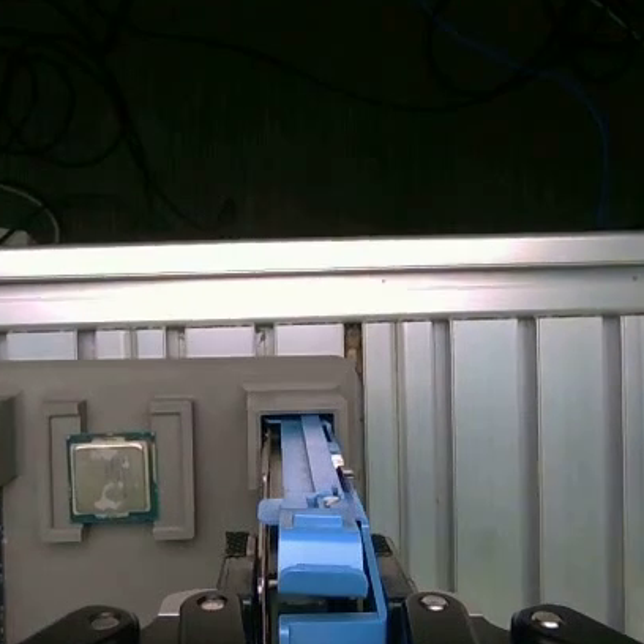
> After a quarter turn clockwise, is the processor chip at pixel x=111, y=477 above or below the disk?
above
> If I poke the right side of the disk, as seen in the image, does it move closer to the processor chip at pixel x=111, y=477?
yes
